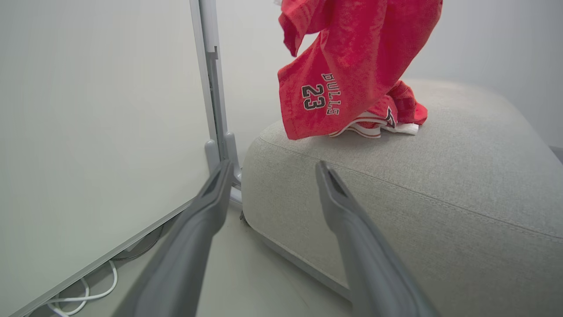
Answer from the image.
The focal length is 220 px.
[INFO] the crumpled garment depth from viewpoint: 33 cm
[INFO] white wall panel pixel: (88, 110)
